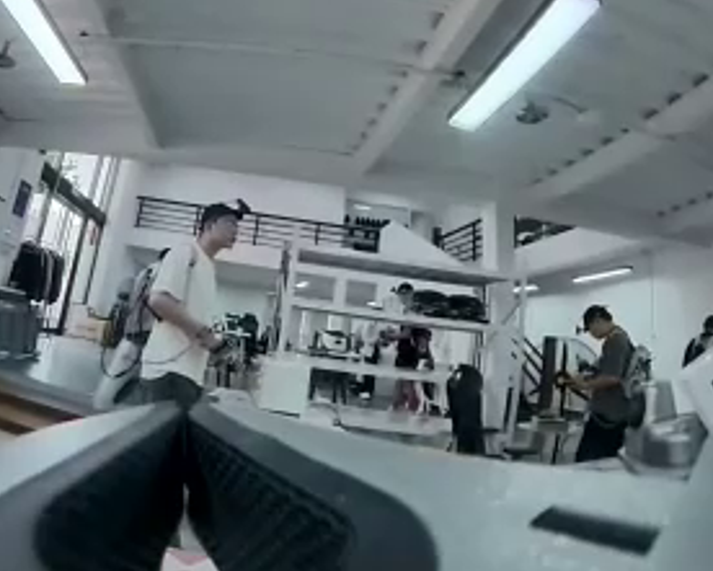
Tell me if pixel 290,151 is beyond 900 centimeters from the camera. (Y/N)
N

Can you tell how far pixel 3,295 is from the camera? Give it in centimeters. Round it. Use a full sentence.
Relative to the camera, pixel 3,295 sits at a depth of 301 centimeters.

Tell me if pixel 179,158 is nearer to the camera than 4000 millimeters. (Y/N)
Y

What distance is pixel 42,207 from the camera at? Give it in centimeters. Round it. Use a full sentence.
The depth of pixel 42,207 is 329 centimeters.

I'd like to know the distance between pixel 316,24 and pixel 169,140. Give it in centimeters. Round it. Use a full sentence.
distance from pixel 316,24 to pixel 169,140 is roughly 203 centimeters

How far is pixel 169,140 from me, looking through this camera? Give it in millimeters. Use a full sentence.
The camera sees pixel 169,140 at a depth of 3260 millimeters.

